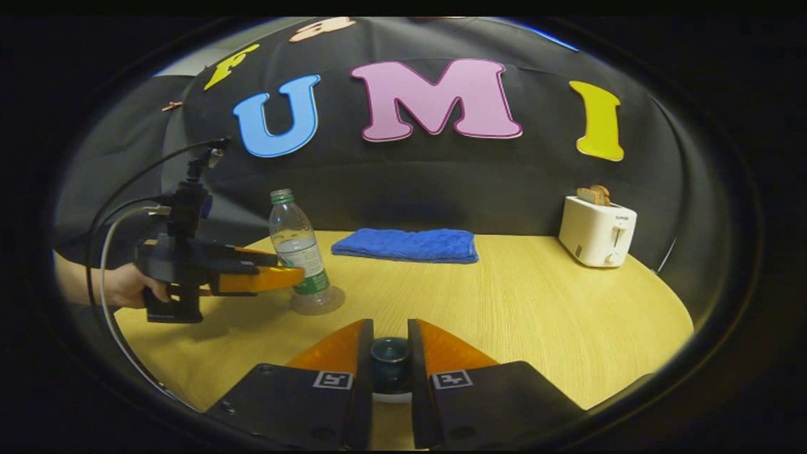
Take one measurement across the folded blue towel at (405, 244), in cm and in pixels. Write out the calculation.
True span ≈ 34.8 cm
Edge pixels: (335, 243), (475, 246)
Span in pixels = √((475 − 335)² + (246 − 243)²) = 140 px
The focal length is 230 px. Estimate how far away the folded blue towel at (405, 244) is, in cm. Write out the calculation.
Depth = focal length × true span ÷ span in pixels = 230 × 34.8 ÷ 140 = 57.2 cm
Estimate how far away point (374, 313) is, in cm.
33.7
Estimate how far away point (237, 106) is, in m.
0.520
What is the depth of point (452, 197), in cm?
56.8
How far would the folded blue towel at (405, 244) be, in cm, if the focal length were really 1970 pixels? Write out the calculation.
Depth = focal length × true span ÷ span in pixels = 1970 × 34.8 ÷ 140 = 489.7 cm
